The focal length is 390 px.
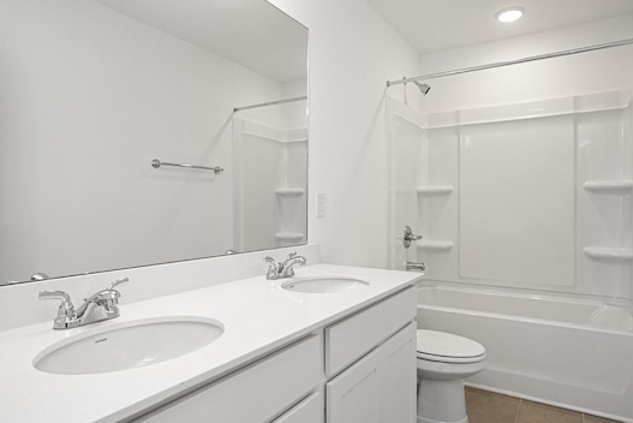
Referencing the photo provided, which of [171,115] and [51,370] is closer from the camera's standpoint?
[51,370]

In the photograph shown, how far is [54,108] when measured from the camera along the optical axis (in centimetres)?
104

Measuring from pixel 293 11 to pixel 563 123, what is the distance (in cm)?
220

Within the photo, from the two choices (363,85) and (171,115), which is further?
(363,85)

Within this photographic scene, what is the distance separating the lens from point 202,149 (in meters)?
1.46

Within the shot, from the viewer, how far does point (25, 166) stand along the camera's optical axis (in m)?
0.99

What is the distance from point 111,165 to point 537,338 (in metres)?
2.39

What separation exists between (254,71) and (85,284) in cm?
107

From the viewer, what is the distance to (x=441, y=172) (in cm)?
334

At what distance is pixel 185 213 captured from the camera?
1.39m

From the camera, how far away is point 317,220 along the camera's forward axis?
2.03m

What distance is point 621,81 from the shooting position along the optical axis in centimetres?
266

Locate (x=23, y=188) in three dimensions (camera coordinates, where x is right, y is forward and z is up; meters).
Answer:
(-0.72, 0.99, 0.06)

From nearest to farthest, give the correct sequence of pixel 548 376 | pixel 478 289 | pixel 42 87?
1. pixel 42 87
2. pixel 548 376
3. pixel 478 289

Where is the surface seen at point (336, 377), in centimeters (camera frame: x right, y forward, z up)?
(6, 115, -48)

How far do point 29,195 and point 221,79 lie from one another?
2.61ft

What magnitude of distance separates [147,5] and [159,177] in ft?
1.83

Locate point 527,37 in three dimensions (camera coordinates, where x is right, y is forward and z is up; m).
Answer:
(1.66, 2.98, 1.36)

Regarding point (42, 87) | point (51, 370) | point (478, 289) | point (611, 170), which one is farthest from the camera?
point (478, 289)

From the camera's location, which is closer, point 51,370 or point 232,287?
point 51,370

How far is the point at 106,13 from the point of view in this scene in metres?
1.15

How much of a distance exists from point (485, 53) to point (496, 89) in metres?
0.32

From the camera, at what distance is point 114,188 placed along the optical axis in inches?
46.3
